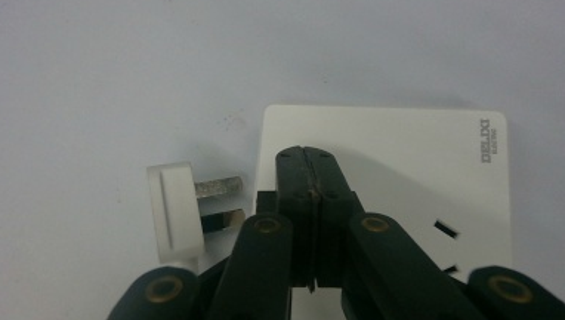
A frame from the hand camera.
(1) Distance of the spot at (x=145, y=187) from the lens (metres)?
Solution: 0.151
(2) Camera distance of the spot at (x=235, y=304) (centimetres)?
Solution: 5.2
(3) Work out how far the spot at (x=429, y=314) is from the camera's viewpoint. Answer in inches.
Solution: 1.9
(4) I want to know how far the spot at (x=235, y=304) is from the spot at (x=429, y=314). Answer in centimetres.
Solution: 3.0
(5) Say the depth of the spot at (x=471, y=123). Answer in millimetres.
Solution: 107
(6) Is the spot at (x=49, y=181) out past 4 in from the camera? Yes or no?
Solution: Yes.
